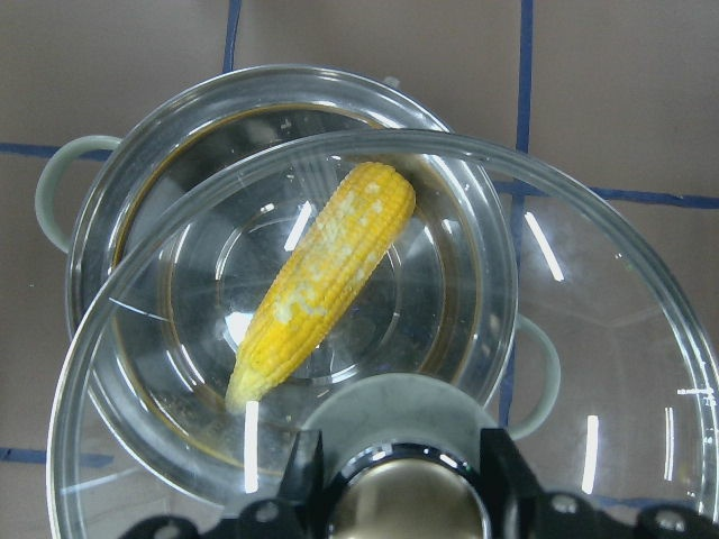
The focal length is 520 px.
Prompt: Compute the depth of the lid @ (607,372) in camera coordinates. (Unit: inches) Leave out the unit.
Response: 16.3

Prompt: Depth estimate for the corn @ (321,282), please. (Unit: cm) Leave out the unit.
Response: 31.7

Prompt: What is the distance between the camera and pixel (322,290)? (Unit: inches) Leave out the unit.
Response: 12.5

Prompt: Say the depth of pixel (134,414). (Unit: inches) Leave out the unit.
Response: 10.7

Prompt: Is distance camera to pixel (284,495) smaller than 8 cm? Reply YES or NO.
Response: NO

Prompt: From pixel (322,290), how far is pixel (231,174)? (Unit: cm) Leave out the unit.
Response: 12.7

